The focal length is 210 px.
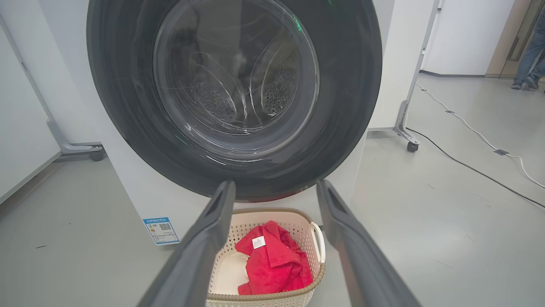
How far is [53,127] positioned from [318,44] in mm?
1289

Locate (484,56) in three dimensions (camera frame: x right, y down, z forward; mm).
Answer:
(2766, -1463, 2605)

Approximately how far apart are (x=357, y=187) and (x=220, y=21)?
2.422 ft

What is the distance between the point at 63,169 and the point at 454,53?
3.973m

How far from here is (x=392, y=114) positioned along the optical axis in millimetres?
1138

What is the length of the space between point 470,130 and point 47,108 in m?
2.388

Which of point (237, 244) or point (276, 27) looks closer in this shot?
point (276, 27)

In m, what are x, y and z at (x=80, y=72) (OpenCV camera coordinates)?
(-0.331, -0.161, 0.337)

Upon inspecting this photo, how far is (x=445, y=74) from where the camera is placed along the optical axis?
272.3cm

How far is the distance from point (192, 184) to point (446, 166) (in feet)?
3.736

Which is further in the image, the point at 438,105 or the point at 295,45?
the point at 438,105

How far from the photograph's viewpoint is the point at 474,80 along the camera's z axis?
2.709 metres

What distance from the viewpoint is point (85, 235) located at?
0.647 m

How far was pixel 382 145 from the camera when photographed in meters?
1.164

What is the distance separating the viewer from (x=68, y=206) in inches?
29.76

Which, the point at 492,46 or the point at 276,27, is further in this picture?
the point at 492,46

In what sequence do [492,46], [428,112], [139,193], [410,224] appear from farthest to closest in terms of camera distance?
[492,46] > [428,112] > [410,224] > [139,193]

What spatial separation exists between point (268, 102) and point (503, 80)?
164.81 inches

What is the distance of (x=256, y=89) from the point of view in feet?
1.395

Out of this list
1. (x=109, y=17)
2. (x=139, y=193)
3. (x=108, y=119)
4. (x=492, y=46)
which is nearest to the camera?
(x=109, y=17)

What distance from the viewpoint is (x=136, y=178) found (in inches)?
18.20

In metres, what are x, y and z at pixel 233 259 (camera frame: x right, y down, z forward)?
(-0.111, 0.250, 0.563)

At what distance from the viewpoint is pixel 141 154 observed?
1.325ft
